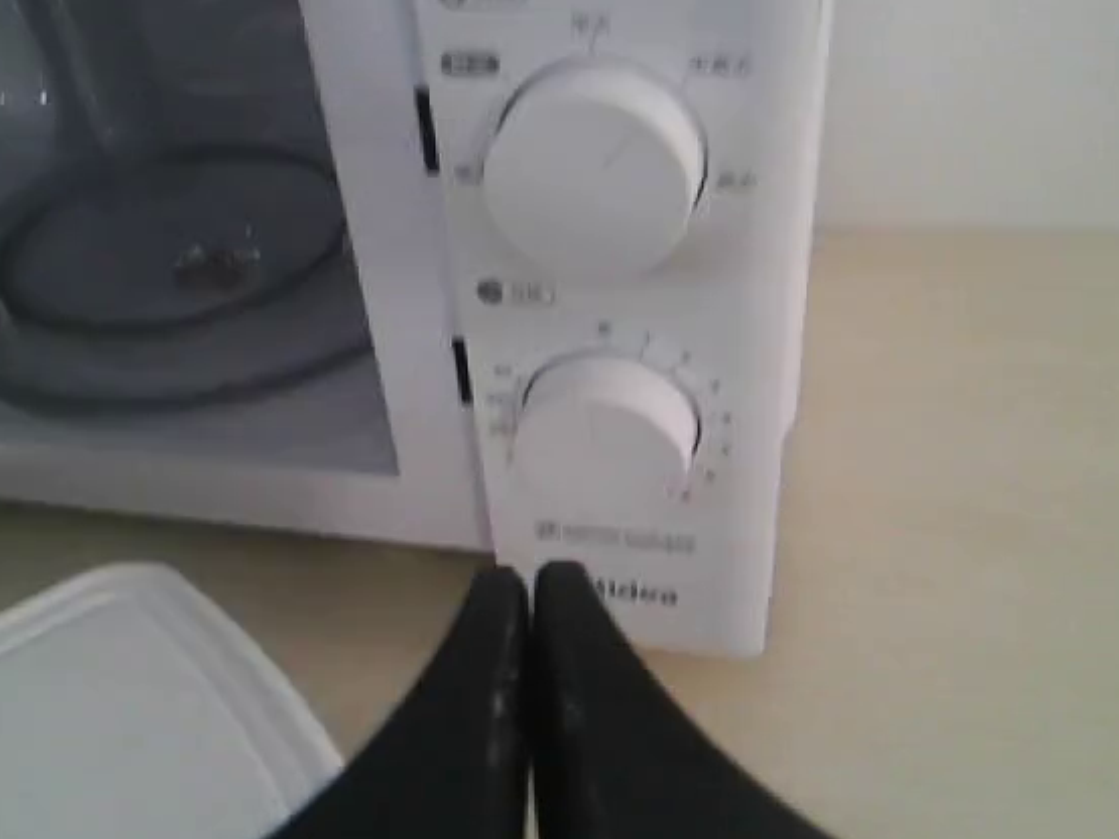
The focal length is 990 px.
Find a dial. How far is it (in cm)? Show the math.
Position in the image: (595, 168)
Edge pixels: (512, 107), (679, 241)
Size in the image = sqrt((679 - 512)^2 + (241 - 107)^2) = 214 px
True size ≈ 4.3 cm
Depth = focal length * true size / size in the image = 990 * 4.3 / 214 = 19.9 cm
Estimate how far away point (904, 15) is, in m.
0.50
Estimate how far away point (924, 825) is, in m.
0.28
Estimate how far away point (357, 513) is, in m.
0.36
